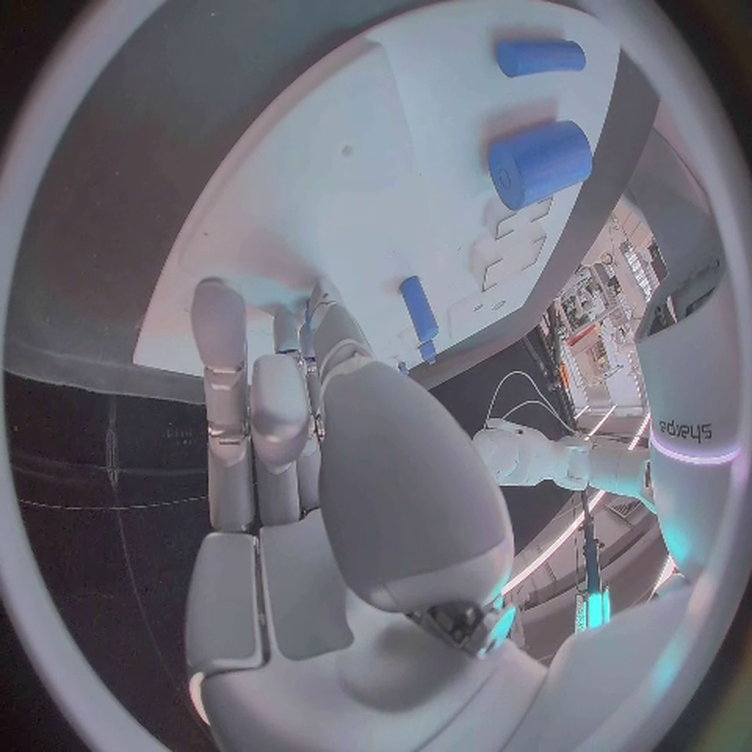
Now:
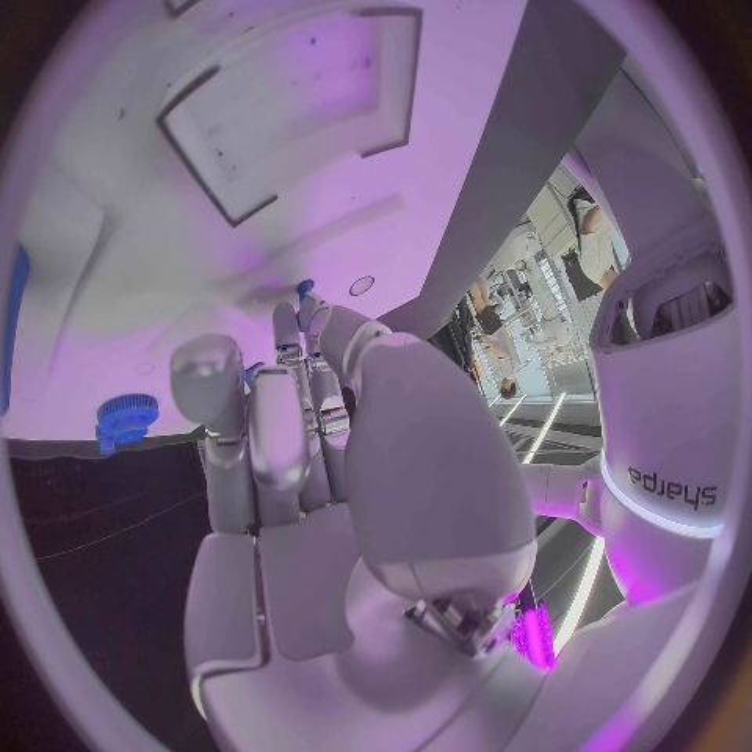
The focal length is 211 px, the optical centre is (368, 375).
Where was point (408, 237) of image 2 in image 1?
[522, 280]
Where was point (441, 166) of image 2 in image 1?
[540, 251]
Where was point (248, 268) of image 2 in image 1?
[461, 300]
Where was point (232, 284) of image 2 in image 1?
[452, 306]
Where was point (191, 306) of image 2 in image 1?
[432, 314]
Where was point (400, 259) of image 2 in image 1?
[516, 290]
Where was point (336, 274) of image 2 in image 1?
[489, 301]
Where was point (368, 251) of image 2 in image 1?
[505, 289]
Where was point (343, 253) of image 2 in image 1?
[495, 292]
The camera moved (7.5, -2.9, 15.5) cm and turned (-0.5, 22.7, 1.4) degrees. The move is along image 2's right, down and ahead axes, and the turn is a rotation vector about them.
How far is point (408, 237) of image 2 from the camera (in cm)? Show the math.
Match in image 1: (522, 280)
Lens distortion: too large to triangulate
Estimated depth ~ 14.3 cm
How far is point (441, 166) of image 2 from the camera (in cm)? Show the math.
Match in image 1: (540, 251)
Lens distortion: too large to triangulate
Estimated depth ~ 9.4 cm
